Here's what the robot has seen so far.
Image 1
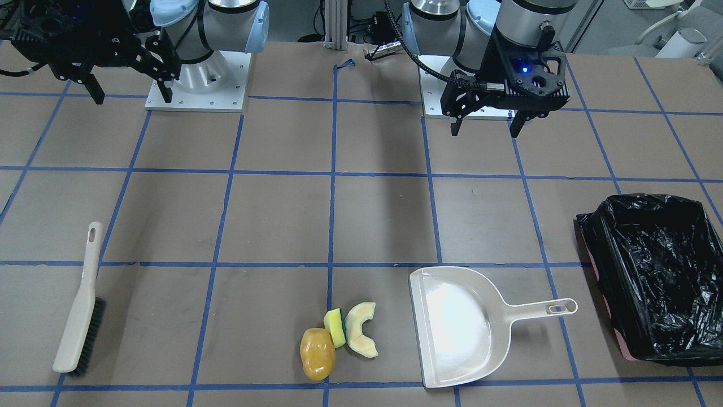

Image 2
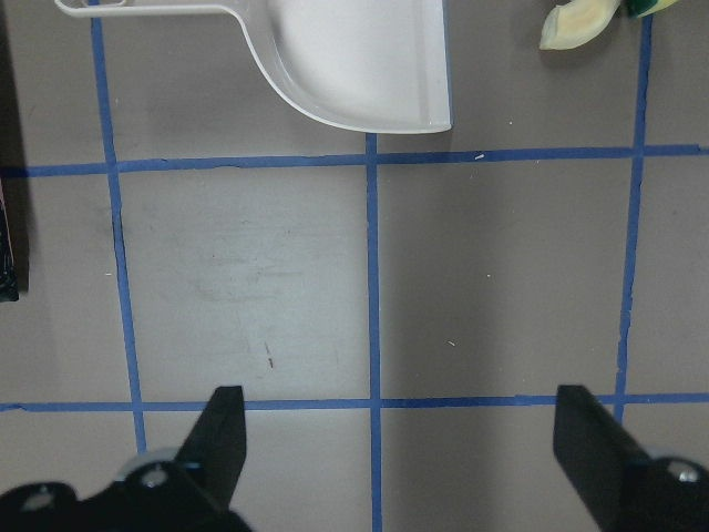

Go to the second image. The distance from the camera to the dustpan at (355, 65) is 45.0 cm.
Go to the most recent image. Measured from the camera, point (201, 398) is 51.7 cm away.
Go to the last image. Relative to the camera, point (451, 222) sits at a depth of 47.9 cm.
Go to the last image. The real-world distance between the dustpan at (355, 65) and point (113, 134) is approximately 22.7 cm.
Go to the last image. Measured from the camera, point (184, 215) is 48.2 cm away.
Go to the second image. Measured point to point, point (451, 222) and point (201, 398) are 30.1 cm apart.
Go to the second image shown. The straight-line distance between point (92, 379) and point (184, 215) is 19.3 cm.
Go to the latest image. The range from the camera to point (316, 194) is 47.6 cm.
